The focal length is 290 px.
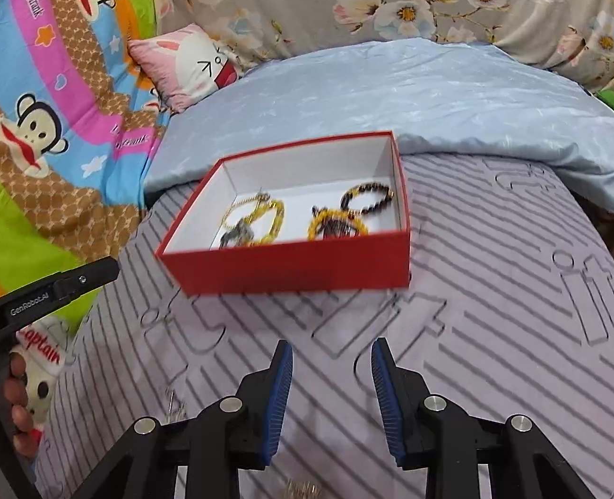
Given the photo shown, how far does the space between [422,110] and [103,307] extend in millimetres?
561

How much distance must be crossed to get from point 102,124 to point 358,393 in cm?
78.0

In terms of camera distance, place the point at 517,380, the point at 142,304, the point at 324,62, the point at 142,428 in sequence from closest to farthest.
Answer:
the point at 142,428
the point at 517,380
the point at 142,304
the point at 324,62

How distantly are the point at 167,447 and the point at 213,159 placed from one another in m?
0.453

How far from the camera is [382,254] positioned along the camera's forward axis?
21.2 cm

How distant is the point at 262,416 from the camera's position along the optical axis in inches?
2.89

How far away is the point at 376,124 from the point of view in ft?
1.323

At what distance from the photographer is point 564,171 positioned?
315 mm

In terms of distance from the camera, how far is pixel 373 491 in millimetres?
135

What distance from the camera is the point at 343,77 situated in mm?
662

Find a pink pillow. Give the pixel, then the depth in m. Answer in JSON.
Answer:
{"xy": [187, 63], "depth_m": 0.782}

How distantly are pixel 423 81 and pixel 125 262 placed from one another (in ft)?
2.235

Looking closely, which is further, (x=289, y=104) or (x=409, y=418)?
(x=289, y=104)

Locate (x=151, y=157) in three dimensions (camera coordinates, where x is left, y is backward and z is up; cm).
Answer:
(33.8, -55.2, 20.5)

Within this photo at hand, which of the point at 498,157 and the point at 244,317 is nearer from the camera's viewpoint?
the point at 244,317

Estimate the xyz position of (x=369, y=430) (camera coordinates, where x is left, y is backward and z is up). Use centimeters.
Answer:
(-4.0, -16.6, -12.1)

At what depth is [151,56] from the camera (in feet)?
2.321

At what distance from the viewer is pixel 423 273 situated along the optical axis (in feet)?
0.796
